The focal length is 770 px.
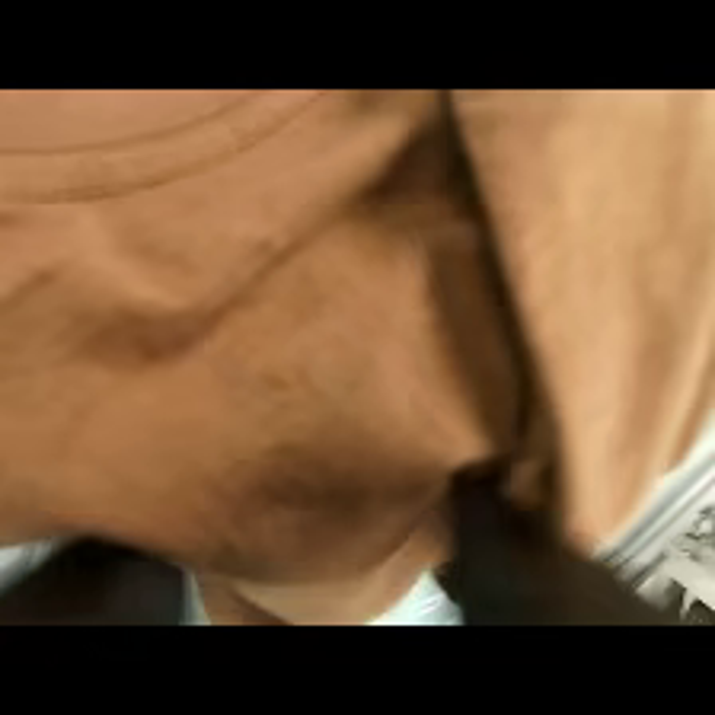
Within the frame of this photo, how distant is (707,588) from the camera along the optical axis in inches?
17.37

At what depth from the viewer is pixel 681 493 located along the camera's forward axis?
0.456m

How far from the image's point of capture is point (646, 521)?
435 millimetres

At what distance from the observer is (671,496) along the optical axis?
448mm
